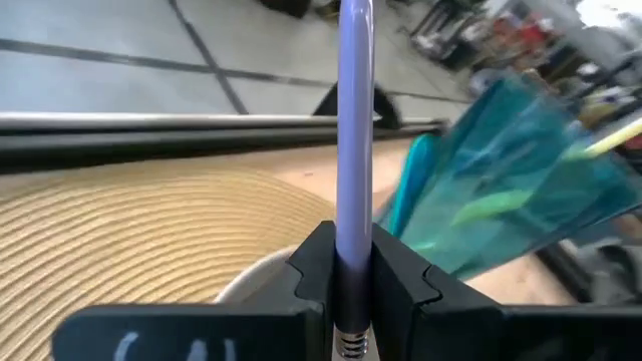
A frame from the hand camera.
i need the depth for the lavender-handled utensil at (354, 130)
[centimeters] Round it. 8 cm.
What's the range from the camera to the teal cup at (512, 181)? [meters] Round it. 0.17 m.
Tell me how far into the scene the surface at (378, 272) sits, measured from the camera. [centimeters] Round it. 8 cm.
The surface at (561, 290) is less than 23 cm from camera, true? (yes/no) No.
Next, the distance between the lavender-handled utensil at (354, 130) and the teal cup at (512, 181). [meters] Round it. 0.13 m.
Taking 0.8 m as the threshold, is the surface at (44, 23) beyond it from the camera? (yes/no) Yes.
